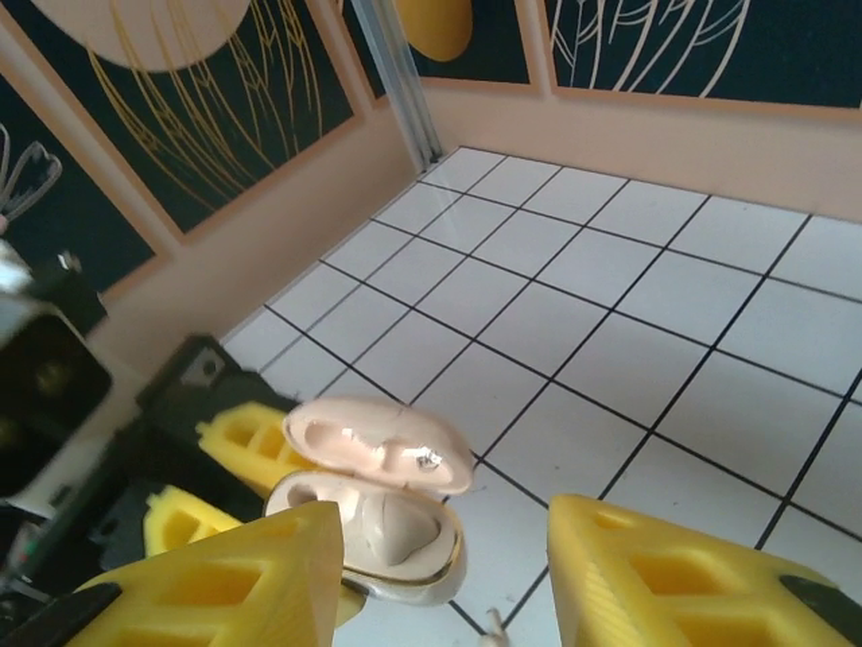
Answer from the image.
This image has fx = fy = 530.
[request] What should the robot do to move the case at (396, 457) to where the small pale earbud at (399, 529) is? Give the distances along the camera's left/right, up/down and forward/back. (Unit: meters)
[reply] right by 0.001, down by 0.014, back by 0.013
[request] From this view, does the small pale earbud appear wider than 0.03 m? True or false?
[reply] false
